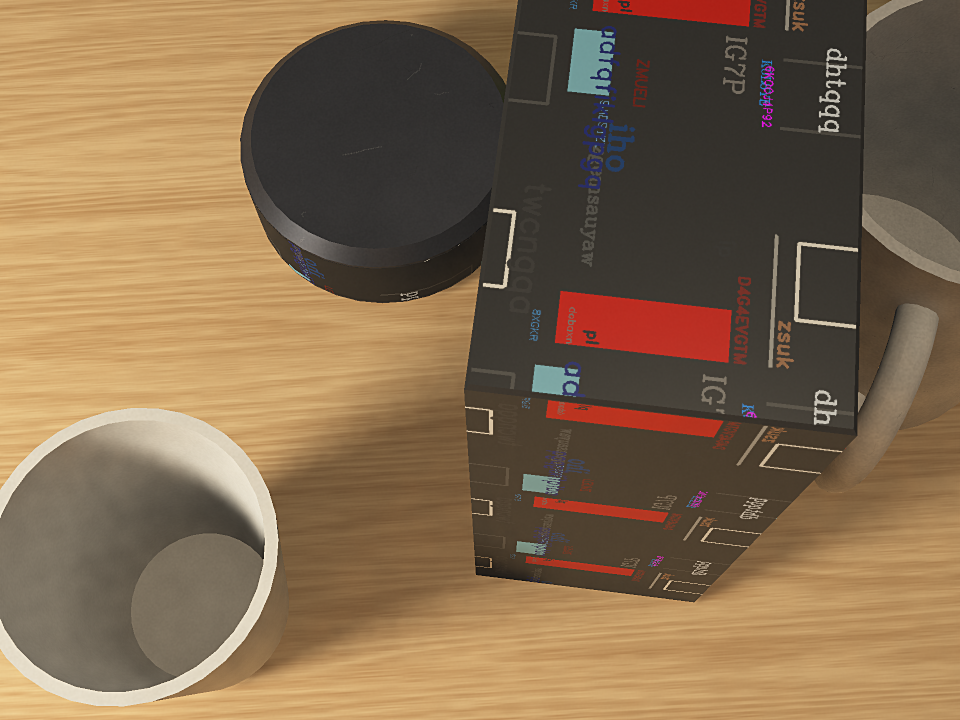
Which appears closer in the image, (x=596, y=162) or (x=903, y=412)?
(x=596, y=162)

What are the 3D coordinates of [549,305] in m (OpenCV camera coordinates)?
(0.011, -0.009, 0.204)

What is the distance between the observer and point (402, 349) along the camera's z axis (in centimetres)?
38.2

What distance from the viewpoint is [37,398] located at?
37.7 centimetres

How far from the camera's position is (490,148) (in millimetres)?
366

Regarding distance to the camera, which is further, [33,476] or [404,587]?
[404,587]

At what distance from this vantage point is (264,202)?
362 mm

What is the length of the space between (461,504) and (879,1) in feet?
0.75

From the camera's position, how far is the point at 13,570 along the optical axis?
287 millimetres

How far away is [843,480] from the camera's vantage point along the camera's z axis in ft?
0.99

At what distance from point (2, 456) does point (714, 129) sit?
0.826 feet

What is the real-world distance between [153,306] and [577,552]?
16.3cm

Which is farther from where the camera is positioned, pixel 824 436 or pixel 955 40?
pixel 955 40

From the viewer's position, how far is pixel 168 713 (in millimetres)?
345

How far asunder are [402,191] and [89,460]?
12.1 cm

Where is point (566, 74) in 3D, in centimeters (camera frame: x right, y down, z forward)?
(1.5, -5.1, 21.9)

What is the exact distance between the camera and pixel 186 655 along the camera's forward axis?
0.35m
